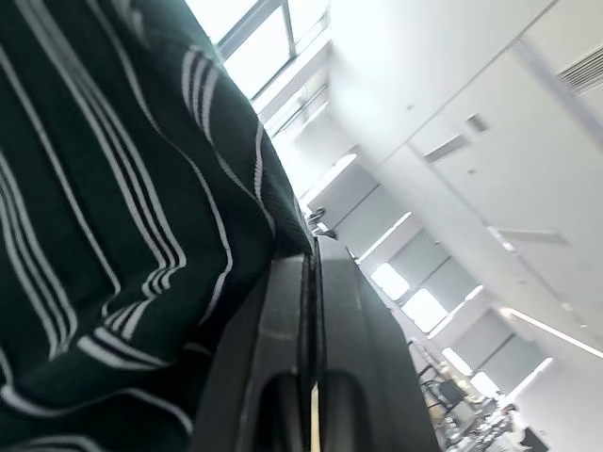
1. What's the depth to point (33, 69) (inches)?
Roughly 3.8 in.
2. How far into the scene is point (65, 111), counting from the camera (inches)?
Maybe 3.8 in.
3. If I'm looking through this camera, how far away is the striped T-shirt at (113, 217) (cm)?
I'd say 10.0 cm.
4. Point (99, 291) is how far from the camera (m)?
I'd say 0.098 m.
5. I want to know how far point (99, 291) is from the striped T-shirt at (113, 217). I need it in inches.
Around 1.0 in, point to point.
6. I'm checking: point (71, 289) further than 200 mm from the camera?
no
